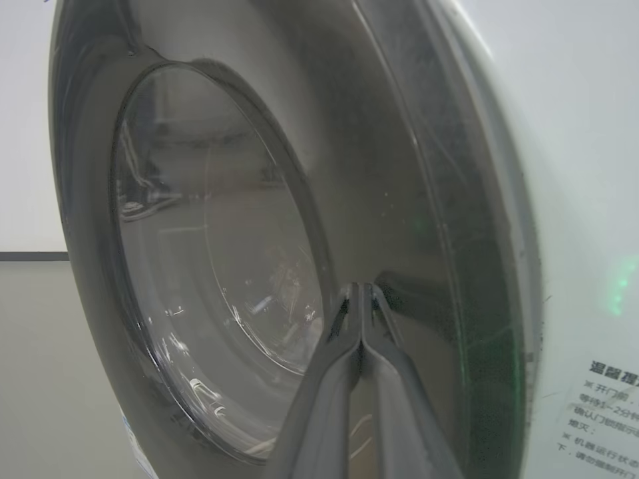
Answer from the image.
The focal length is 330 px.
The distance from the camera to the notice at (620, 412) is 99 mm.
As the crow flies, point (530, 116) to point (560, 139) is 12 mm.
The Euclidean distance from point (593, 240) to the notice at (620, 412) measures 61 mm.
